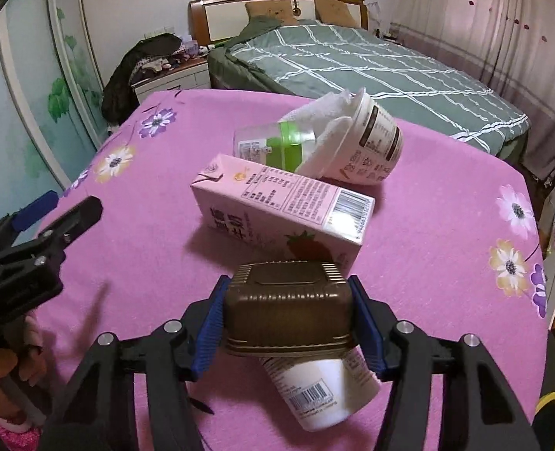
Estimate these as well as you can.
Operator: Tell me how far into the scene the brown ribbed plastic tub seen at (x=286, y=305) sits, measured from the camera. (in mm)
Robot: about 96 mm
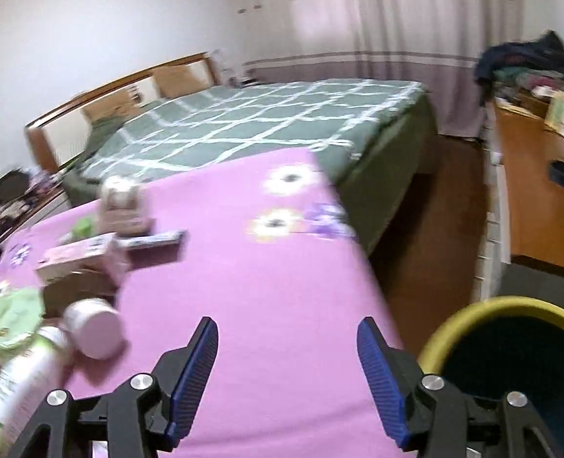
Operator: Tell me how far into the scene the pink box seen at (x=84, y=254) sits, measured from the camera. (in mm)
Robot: about 269 mm
